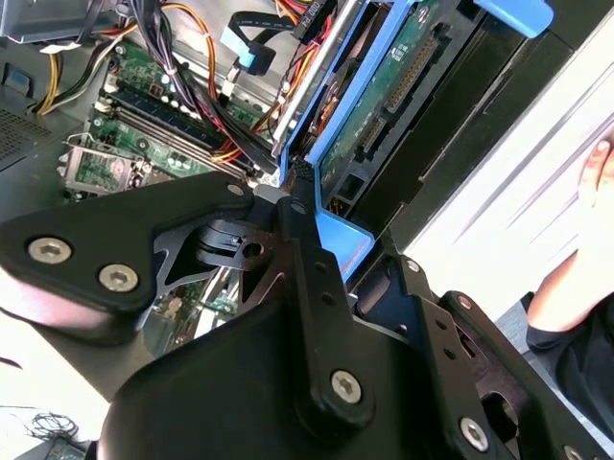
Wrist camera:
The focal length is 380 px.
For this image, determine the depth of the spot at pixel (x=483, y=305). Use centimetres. 49.7 centimetres
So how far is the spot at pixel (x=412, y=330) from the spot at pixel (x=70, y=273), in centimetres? 7.3 centimetres
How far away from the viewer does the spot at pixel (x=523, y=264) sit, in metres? 0.462 metres
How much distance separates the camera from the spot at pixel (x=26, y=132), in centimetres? 31.2 centimetres
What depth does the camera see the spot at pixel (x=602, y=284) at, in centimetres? 48.1 centimetres
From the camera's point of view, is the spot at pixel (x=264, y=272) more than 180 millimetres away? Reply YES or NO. NO
